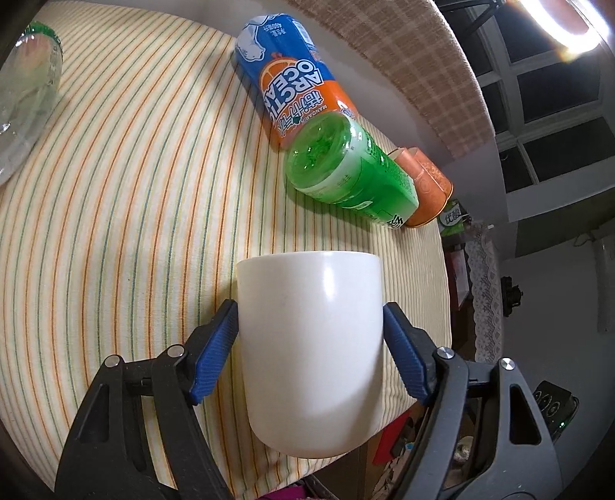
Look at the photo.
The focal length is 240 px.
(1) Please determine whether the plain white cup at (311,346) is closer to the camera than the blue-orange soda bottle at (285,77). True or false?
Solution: true
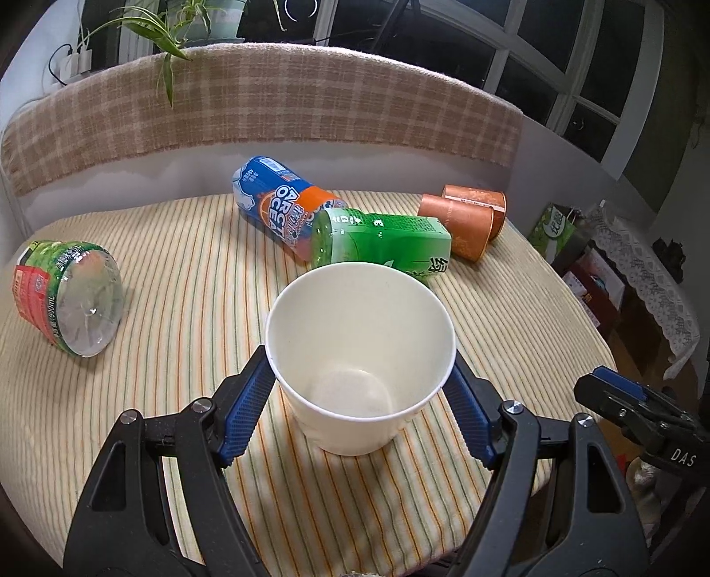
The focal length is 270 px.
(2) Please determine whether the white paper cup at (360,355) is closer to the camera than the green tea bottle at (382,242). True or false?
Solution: true
